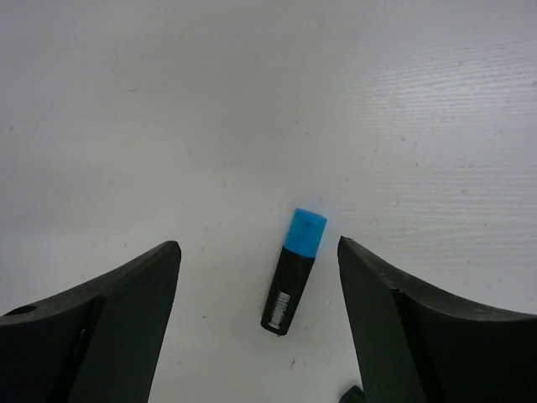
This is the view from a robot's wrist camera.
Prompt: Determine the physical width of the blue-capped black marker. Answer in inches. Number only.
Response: 1.0

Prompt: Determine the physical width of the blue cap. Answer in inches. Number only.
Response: 1.0

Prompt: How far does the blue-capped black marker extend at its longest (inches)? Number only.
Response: 4.1

